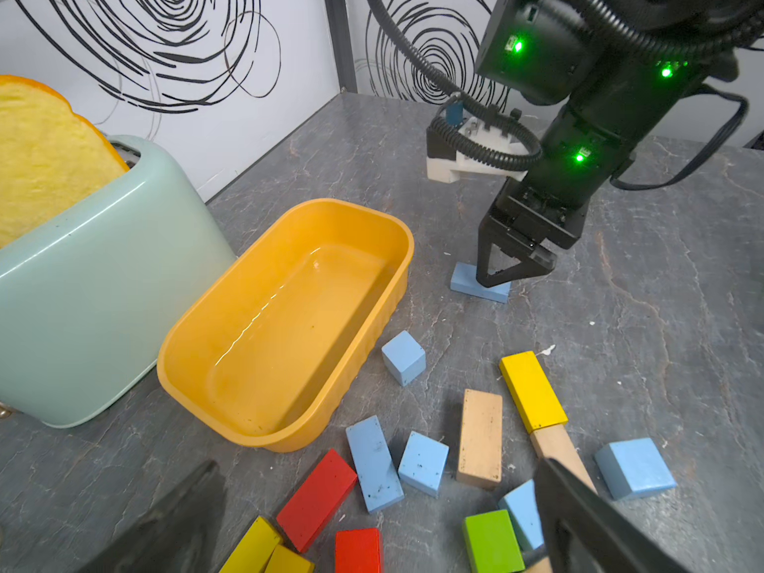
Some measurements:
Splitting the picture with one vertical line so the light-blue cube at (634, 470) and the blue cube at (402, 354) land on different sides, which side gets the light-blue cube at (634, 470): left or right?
Right.
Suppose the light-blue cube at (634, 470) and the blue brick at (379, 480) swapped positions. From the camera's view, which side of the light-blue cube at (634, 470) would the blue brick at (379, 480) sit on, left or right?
Right.
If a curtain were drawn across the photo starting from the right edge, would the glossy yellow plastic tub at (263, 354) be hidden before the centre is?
No.
